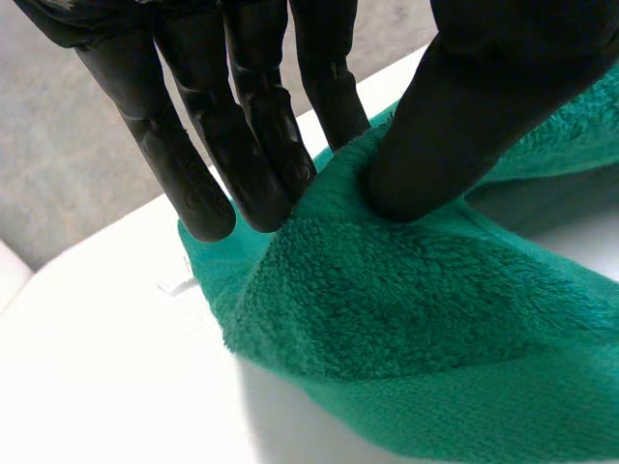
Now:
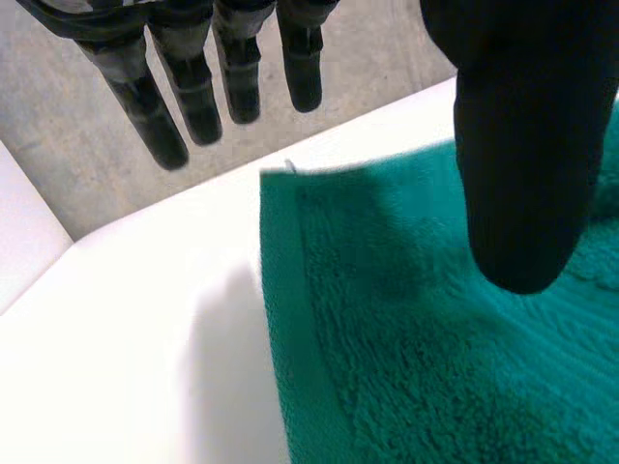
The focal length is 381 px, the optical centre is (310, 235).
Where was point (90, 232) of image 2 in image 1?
[46, 262]
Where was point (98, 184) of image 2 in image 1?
[47, 219]
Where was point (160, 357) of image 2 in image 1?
[108, 352]
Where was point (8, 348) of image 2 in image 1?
out of view
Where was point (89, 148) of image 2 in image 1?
[35, 190]
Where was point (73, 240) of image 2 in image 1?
[33, 271]
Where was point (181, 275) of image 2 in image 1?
[123, 292]
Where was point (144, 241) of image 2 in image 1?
[94, 266]
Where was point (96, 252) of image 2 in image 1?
[54, 280]
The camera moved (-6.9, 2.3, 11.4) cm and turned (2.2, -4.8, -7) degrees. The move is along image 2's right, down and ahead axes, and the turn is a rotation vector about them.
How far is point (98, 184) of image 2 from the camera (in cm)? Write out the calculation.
Same point in image 1: (47, 219)
Lens distortion: small
With the camera's turn undone = (47, 219) rotated by (-2.2, 4.8, 7) degrees = (95, 206)
Shift in y = 206 - 184 = 22 px
Pixels from centre = 206 - 235 = -29 px
Depth = (focal length · move down - pixels from centre · move ahead) / shift = (381 · 2.3 - (-29) · 11.4) / 22 = (876.3 - (-330.6)) / 22 = 1206.9 / 22 = 54.9 cm
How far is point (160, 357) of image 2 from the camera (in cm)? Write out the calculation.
Same point in image 1: (108, 352)
Lens distortion: small
With the camera's turn undone = (108, 352) rotated by (-2.2, 4.8, 7) degrees = (132, 340)
Shift in x = 132 - 160 = -28 px
Pixels from centre = 132 - 310 = -178 px
Depth = (focal length · move right - pixels from centre · move ahead) / shift = (381 · (-6.9) - (-178) · 11.4) / (-28) = (-2628.9 - (-2029.2)) / (-28) = -599.7 / (-28) = 21.4 cm
